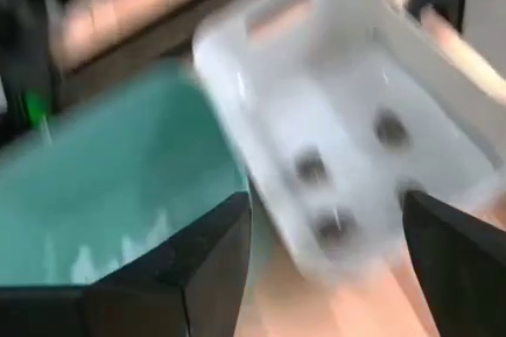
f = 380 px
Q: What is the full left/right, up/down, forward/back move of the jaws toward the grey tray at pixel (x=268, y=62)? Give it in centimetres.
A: Head 3.4 cm left, 1.0 cm up and 20.6 cm forward.
